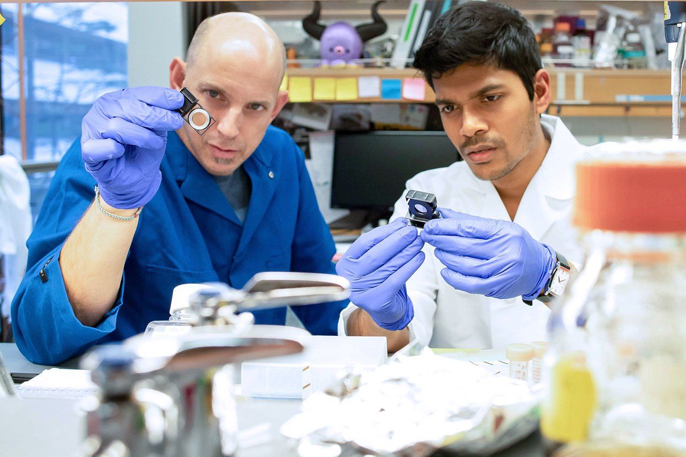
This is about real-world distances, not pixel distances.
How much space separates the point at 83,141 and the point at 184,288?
1.43 feet

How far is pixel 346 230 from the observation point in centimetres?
307

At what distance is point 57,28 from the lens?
3541mm

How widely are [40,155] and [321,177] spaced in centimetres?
181

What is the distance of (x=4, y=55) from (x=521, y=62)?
3.18 m

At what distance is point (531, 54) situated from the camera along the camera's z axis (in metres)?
1.46

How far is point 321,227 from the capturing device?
1.71 m

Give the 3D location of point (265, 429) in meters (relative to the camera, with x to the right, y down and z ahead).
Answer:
(-0.07, 0.18, 0.55)

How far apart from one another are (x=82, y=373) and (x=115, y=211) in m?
0.35

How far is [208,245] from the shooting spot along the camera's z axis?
4.89 feet

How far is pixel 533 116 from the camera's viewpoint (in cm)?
151

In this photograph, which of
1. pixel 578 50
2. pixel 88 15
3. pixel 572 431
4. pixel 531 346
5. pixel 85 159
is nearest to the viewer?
pixel 572 431

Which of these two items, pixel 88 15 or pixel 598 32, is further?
pixel 88 15

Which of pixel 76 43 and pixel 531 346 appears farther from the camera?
pixel 76 43

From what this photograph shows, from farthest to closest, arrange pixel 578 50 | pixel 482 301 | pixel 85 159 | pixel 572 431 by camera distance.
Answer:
1. pixel 578 50
2. pixel 482 301
3. pixel 85 159
4. pixel 572 431

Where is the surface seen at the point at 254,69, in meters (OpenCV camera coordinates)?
(-0.20, -0.36, 1.38)

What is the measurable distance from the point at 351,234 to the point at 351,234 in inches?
0.5

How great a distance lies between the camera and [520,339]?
135 centimetres

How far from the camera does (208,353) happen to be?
1.17 ft

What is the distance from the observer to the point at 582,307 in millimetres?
380

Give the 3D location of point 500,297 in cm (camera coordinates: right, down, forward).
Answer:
(30, 13, 115)

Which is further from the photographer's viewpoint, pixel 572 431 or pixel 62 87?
pixel 62 87

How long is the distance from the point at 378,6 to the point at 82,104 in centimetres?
192
